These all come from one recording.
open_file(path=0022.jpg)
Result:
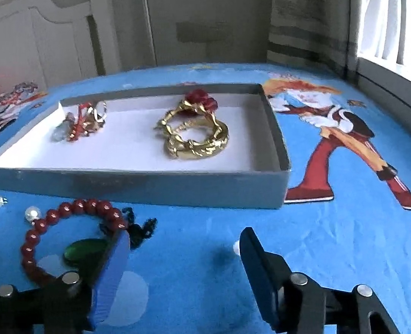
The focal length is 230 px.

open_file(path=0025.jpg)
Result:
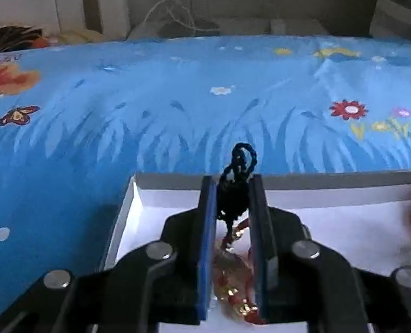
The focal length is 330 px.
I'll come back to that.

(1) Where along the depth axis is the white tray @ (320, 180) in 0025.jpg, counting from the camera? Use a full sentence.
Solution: From where the picture was taken, the white tray @ (320, 180) in 0025.jpg is about 20 cm away.
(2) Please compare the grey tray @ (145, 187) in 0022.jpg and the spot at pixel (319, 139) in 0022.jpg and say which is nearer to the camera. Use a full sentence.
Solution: The grey tray @ (145, 187) in 0022.jpg and the spot at pixel (319, 139) in 0022.jpg differ in depth, and the closer of them is the grey tray @ (145, 187) in 0022.jpg.
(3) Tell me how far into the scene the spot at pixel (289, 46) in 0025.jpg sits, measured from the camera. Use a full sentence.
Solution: The depth of the spot at pixel (289, 46) in 0025.jpg is 39 cm.
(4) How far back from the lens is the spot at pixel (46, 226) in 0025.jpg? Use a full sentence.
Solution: In camera coordinates, the spot at pixel (46, 226) in 0025.jpg has a depth of 22 cm.
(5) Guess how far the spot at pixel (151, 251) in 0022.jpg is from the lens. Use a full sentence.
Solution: The spot at pixel (151, 251) in 0022.jpg has a depth from the camera of 13 cm.
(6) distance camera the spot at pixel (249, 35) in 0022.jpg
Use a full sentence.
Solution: The depth at the spot at pixel (249, 35) in 0022.jpg is 87 cm.
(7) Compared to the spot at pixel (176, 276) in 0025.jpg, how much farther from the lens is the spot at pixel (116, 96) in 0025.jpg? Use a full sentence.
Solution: The range offset of the spot at pixel (116, 96) in 0025.jpg beyond the spot at pixel (176, 276) in 0025.jpg is 24 cm.
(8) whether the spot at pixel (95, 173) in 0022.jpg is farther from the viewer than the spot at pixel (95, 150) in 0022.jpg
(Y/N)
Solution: N
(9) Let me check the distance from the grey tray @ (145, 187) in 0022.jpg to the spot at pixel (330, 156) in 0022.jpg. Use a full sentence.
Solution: The distance from the grey tray @ (145, 187) in 0022.jpg to the spot at pixel (330, 156) in 0022.jpg is 17 cm.
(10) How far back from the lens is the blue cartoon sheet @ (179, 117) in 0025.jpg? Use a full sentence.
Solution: The z-distance from the camera to the blue cartoon sheet @ (179, 117) in 0025.jpg is 30 cm.
